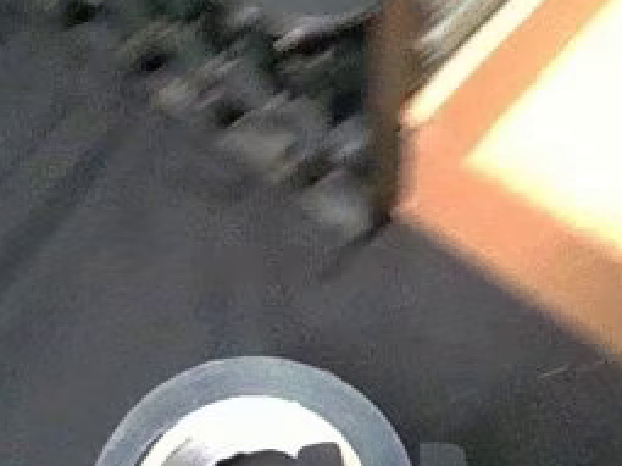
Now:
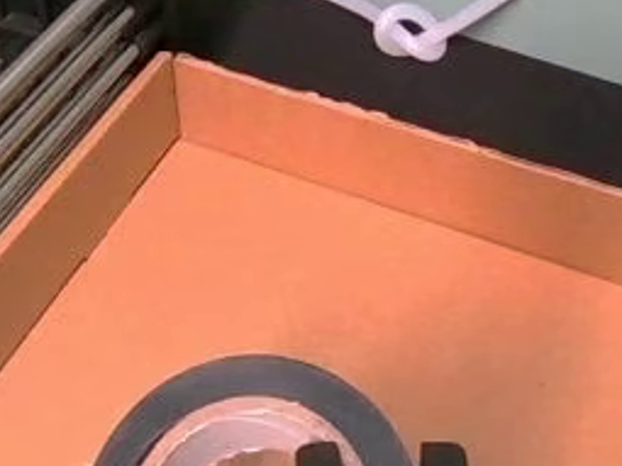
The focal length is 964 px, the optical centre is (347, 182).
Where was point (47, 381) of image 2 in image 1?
[616, 62]
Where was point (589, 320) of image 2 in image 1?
out of view
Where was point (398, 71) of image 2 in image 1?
out of view
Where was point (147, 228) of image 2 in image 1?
out of view
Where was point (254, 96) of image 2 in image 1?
out of view
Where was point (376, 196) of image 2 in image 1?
out of view
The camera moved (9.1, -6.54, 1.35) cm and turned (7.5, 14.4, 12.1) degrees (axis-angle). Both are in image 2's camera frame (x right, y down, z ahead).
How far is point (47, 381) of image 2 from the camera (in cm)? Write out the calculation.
In image 1: (616, 62)
Lens distortion: small
Without the rotation = (616, 62) rotated by (-7.5, -14.4, -12.1) degrees = (351, 164)
Parallax in x = 351 − 47 = 304 px
Pixels from centre = 351 − 347 = 4 px
Depth = (focal length × move right − pixels from centre × move ahead) ÷ parallax = (964 × 9.1 − 4 × 1.35) ÷ 304 = (8772.4 − 5.4) ÷ 304 = 8767 ÷ 304 = 28.8 cm
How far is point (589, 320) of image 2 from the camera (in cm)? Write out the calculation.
In image 1: out of view, so can't triangulate
Depth ≈ 31.3 cm
